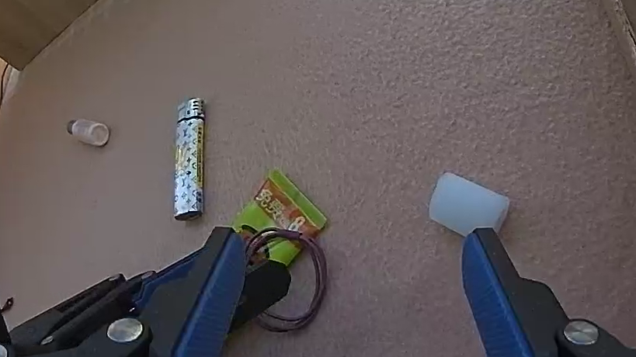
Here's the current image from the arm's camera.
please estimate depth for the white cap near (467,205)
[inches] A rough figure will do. About 7in
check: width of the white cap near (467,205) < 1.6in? Yes
